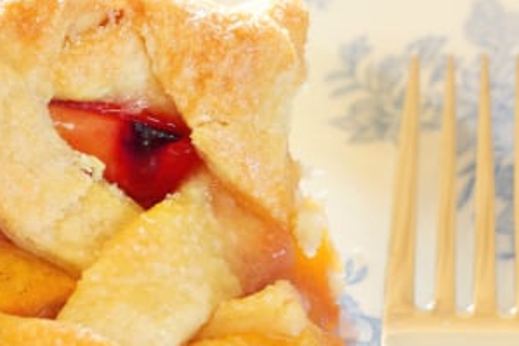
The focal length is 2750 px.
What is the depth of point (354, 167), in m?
0.537
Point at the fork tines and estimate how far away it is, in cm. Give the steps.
Location: (448, 211)
Endpoints: (455, 327), (483, 58)
Apparent size = sqrt((483 - 455)^2 + (327 - 58)^2) = 270 px
Actual size: about 5.0 cm
Depth = focal length * actual size / apparent size = 2750 * 5.0 / 270 = 50.9 cm
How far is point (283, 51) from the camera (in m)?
0.474
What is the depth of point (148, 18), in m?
0.478
